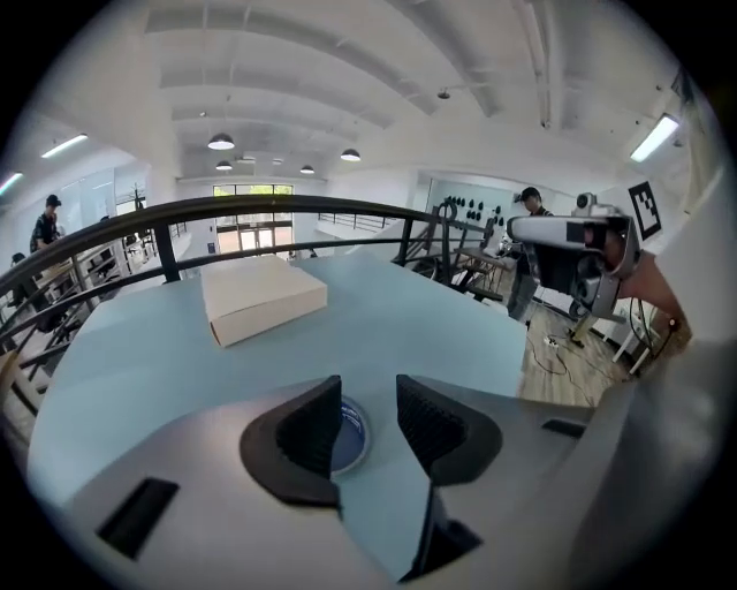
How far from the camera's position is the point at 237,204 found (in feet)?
1.68

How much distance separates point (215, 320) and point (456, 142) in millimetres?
5061

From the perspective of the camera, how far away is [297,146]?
4.66 metres

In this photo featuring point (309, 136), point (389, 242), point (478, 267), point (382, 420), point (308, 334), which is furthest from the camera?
point (309, 136)

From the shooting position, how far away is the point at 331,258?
0.76 metres

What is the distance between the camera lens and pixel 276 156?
4579 mm

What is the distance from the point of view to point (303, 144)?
453.1 centimetres

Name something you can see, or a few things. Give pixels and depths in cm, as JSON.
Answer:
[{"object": "tape", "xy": [350, 432], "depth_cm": 17.0}, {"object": "box", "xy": [261, 299], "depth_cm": 29.3}]

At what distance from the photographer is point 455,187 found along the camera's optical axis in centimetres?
489.4

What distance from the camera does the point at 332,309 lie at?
1.345 ft

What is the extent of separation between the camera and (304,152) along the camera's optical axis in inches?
199.29

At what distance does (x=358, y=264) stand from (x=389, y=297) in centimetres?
28.7

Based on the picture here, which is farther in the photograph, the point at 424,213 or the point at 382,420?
the point at 424,213

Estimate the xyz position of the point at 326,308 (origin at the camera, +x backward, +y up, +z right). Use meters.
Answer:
(-0.409, -0.033, -0.104)

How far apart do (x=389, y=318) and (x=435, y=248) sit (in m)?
4.68

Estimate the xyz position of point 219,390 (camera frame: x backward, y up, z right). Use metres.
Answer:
(-0.183, -0.137, -0.214)

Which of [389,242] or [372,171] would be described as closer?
[389,242]

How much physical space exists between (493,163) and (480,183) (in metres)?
1.89
